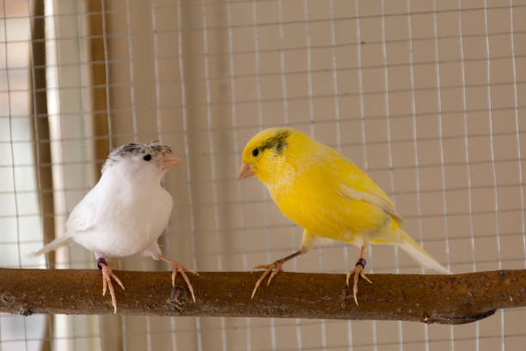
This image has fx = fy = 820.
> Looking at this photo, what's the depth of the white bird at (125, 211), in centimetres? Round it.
About 36 cm.
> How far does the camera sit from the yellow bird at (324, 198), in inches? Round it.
About 15 in.
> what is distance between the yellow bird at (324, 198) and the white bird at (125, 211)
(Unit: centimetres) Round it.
About 9 cm.
